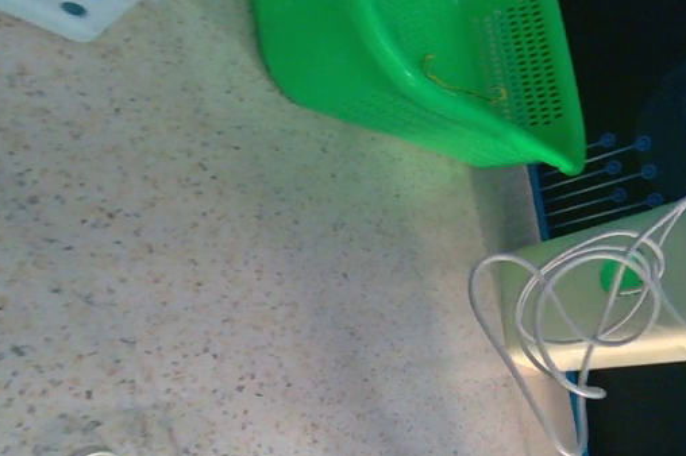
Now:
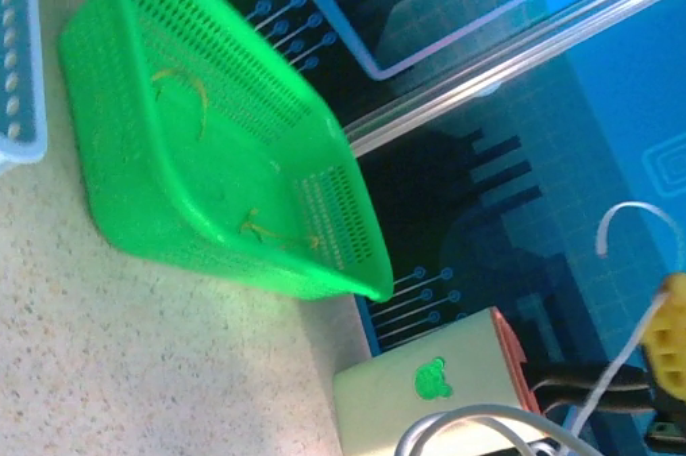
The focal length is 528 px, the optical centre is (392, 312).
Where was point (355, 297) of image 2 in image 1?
[528, 167]
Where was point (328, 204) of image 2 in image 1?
[514, 49]
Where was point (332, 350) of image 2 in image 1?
[502, 226]
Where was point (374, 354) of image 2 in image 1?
[545, 234]
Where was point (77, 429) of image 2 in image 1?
[253, 304]
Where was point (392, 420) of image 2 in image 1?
[566, 313]
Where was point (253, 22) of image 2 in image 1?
out of view
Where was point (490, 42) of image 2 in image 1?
out of view
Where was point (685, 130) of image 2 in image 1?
out of view
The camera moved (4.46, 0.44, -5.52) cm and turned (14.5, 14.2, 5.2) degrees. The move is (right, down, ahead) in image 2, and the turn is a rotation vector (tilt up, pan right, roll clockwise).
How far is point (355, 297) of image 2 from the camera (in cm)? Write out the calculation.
Match in image 1: (528, 167)
Lens distortion: small
Without the rotation = (528, 167) rotated by (-14.5, -14.2, -5.2) degrees = (384, 302)
Parallax in x = 384 - 355 = 29 px
Pixels from centre = 384 - 392 = -8 px
Depth = (focal length * move right - pixels from centre * move ahead) / parallax = (528 * 4.46 - (-8) * (-5.52)) / 29 = (2354.88 - 44.16) / 29 = 2310.72 / 29 = 79.7 cm
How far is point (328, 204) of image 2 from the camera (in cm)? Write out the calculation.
Match in image 1: (514, 49)
Lens distortion: small
Without the rotation = (514, 49) rotated by (-14.5, -14.2, -5.2) degrees = (360, 201)
Parallax in x = 360 - 328 = 32 px
Pixels from centre = 360 - 392 = -32 px
Depth = (focal length * move right - pixels from centre * move ahead) / parallax = (528 * 4.46 - (-32) * (-5.52)) / 32 = (2354.88 - 176.64) / 32 = 2178.24 / 32 = 68.1 cm
